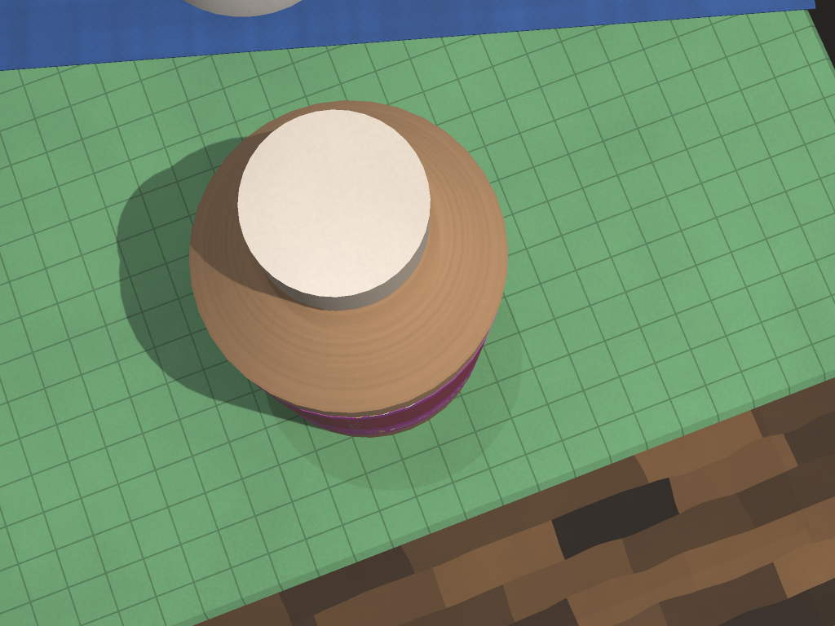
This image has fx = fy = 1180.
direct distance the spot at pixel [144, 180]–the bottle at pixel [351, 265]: 14.9cm.
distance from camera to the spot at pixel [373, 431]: 27.7cm.
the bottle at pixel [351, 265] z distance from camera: 18.2cm.
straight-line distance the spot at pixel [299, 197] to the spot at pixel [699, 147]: 16.4cm.
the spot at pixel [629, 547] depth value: 96.9cm.
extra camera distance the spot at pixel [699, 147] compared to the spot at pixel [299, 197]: 13.2cm.
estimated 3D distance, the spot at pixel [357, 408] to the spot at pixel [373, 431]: 6.2cm.
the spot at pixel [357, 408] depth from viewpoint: 21.6cm.
